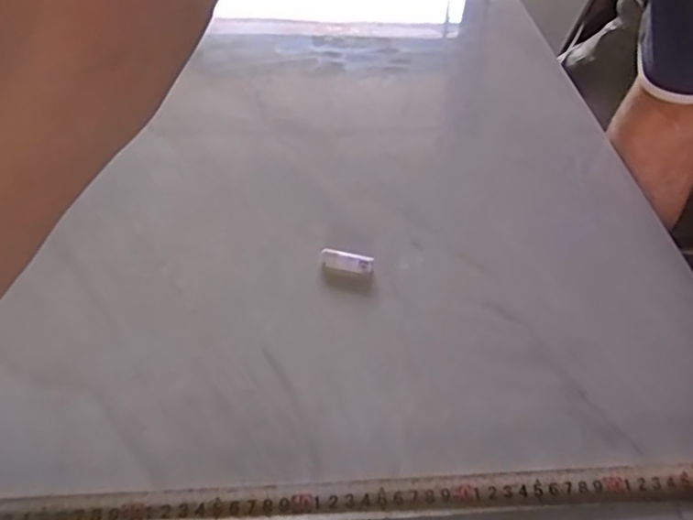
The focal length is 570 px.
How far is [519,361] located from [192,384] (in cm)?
23.8

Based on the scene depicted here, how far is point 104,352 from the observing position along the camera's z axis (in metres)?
0.407

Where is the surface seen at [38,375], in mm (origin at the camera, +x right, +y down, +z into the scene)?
(-212, 80, 392)

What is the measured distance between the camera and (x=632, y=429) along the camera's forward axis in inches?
15.28

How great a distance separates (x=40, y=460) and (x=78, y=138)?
207 mm

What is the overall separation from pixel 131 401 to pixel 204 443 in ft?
0.204

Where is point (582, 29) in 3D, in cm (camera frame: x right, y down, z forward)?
(48.1, -47.0, 116.2)

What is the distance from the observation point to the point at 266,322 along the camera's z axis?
43.3cm

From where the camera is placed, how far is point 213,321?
0.429m

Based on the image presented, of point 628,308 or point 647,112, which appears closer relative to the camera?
point 628,308

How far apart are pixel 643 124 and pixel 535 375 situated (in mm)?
317

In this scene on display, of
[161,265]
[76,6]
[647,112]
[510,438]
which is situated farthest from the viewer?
[647,112]

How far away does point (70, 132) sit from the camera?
274 millimetres

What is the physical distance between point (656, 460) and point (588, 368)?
0.076 metres

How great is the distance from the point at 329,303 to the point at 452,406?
122mm

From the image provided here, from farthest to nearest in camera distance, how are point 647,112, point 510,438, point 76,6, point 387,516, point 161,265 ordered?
point 647,112 → point 161,265 → point 510,438 → point 387,516 → point 76,6

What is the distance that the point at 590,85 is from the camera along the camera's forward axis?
1.098m

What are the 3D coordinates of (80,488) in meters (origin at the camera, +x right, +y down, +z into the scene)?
(-0.161, 0.138, 0.344)

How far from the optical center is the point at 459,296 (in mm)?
463

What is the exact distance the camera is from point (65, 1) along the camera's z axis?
240mm

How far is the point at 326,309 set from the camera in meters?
0.447

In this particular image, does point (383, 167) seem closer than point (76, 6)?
No

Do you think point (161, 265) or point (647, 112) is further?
point (647, 112)
